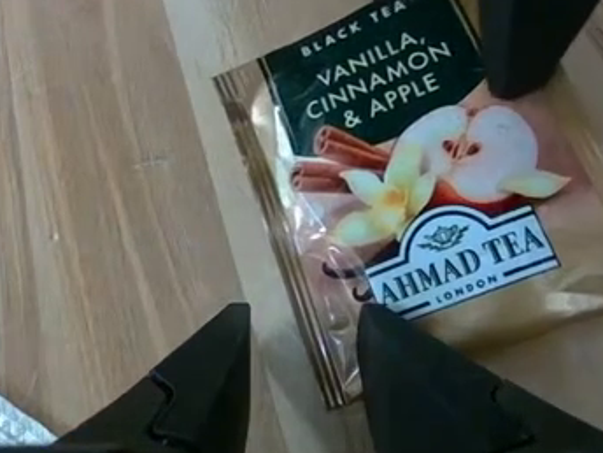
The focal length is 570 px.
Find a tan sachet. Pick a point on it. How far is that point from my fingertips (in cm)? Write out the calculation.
Where the fingertips would meet: at (317, 336), depth ≈ 11.0 cm
Tan sachet: at (454, 215), depth ≈ 10.3 cm
Forward = object depth − fingertip depth = 10.3 − 11.0 = -0.7 cm
Right of the fingertips ≈ 2.4 cm
Down from the fingertips ≈ -2.3 cm
Distance = √(forward² + right² + down²) = √((-0.7)² + 2.4² + (-2.3)²) = 3.4 cm
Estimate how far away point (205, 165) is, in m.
0.121
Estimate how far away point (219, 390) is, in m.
0.070
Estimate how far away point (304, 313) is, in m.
0.108
